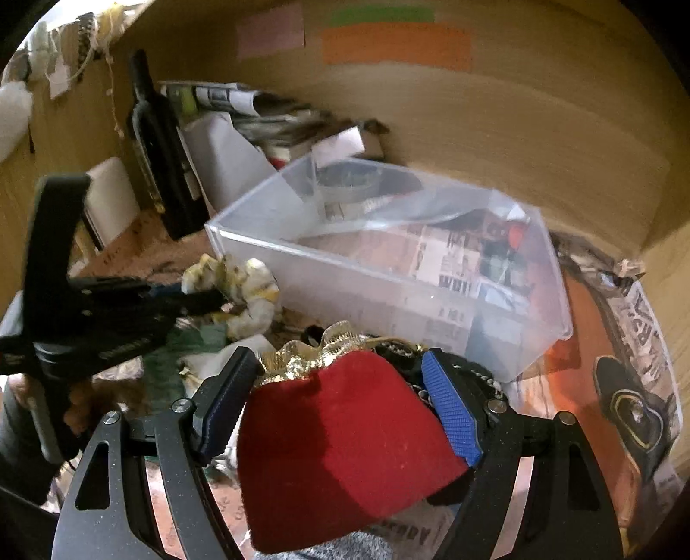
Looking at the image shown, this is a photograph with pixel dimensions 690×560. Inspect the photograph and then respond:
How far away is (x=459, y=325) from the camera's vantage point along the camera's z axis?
14.3 cm

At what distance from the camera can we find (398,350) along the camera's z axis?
130 mm

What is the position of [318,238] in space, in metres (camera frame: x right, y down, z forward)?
(-0.022, -0.052, 0.289)

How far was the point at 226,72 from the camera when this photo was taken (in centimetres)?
34.8

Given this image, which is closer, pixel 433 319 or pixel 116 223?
pixel 433 319

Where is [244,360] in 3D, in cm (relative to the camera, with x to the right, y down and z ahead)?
(-3.7, 3.0, 9.8)

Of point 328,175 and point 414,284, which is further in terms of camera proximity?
point 328,175

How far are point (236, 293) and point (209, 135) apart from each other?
24.4 centimetres

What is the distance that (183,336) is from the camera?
0.16 m

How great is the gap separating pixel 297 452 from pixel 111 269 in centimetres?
39.0

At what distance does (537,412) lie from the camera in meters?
0.14

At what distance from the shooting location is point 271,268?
184mm

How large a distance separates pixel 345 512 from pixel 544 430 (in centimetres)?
6.9

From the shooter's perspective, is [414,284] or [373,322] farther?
[373,322]

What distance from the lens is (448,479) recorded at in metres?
0.06

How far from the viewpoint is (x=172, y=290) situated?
0.574 feet

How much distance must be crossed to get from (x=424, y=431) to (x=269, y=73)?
49.5 centimetres

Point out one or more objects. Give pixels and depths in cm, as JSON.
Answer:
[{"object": "pouch", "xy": [345, 448], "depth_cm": 7.7}]
